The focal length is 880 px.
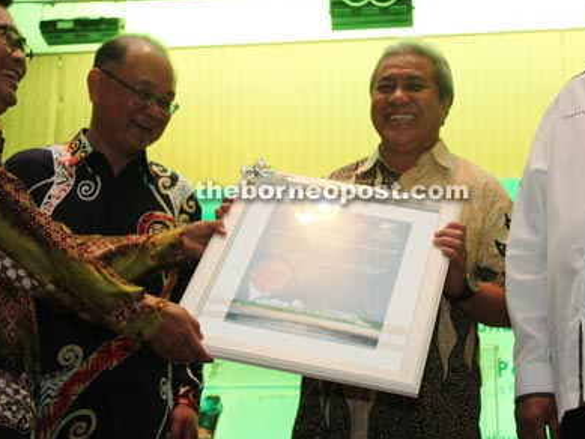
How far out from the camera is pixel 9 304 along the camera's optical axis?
1899 mm

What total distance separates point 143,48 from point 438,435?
141cm

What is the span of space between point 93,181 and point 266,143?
20.6ft

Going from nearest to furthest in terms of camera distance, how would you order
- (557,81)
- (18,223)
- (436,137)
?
1. (18,223)
2. (436,137)
3. (557,81)

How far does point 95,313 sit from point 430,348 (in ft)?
2.85

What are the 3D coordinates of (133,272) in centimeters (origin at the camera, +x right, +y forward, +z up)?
(-41, 227, -14)

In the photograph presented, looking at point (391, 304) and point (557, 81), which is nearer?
point (391, 304)

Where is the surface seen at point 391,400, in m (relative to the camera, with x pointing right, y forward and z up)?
(0.25, 2.24, -0.46)

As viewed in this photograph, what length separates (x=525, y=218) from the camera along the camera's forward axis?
2111mm

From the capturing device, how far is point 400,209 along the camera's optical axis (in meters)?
2.30

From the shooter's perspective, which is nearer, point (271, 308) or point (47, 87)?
point (271, 308)

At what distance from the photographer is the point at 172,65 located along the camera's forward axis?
2688 mm

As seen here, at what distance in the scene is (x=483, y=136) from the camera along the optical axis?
27.3ft

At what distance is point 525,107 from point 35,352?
7142 mm

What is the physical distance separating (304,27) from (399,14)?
6.06 feet

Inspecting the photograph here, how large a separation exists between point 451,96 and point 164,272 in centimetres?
103

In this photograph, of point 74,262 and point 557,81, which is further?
point 557,81

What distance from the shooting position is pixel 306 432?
2.30 m

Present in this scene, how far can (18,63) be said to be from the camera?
231 centimetres

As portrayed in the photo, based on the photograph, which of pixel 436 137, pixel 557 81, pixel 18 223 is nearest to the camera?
pixel 18 223

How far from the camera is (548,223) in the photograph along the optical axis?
204 centimetres

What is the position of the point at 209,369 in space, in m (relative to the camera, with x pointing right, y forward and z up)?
(-0.74, 8.01, -1.35)

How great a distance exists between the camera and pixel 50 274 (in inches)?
77.9
